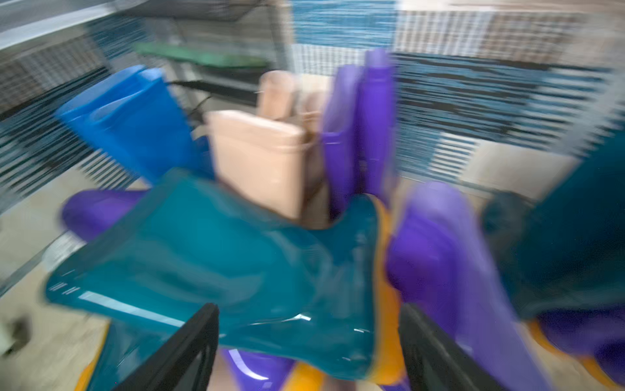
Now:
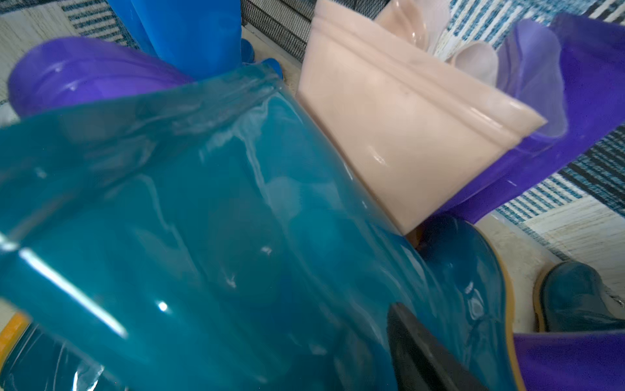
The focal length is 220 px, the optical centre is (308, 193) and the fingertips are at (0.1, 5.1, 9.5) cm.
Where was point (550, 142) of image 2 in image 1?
[339, 135]
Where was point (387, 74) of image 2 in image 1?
[242, 140]
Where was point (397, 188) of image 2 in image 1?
[271, 195]
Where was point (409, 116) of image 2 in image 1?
[254, 156]
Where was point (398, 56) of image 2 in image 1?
[244, 129]
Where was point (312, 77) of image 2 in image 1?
[218, 152]
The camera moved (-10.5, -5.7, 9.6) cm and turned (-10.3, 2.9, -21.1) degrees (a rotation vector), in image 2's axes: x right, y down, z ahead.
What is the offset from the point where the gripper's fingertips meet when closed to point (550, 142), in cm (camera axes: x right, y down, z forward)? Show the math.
Match in image 1: (339, 135)
Lens distortion: small
With the camera's turn undone = (339, 135) rotated by (10.3, -2.9, 21.1) degrees = (357, 106)
Shift in x = 357 − 550 = -193 px
Pixels from centre = 357 − 308 = 49 px
Depth = (focal length × move right − pixels from centre × move ahead) / shift = (220 × (-10.5) − 49 × 9.6) / (-193) = (-2310 − 470.4) / (-193) = -2780.4 / (-193) = 14.4 cm
Right of the camera ≈ 15.9 cm
Down from the camera ≈ -3.1 cm
From the fingertips = (right, down, depth) − fingertips = (15.9, -3.1, 14.4) − (0.1, 5.1, 9.5) = (15.8, -8.2, 4.9) cm
Would the fingertips close on that exact spot? no
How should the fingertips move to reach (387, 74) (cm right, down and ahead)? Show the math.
Match in image 1: (242, 140)
Lens distortion: small
With the camera's turn undone = (242, 140) rotated by (10.3, -2.9, 21.1) degrees = (258, 71)
Shift in x = 258 − 387 = -129 px
Pixels from centre = 258 − 308 = -50 px
Depth = (focal length × move right − pixels from centre × move ahead) / shift = (220 × (-10.5) − (-50) × 9.6) / (-129) = (-2310 − (-480)) / (-129) = -1830 / (-129) = 14.2 cm
Right of the camera ≈ 5.1 cm
Down from the camera ≈ -7.2 cm
From the fingertips = (right, down, depth) − fingertips = (5.1, -7.2, 14.2) − (0.1, 5.1, 9.5) = (5.0, -12.3, 4.7) cm
Would the fingertips close on that exact spot? no
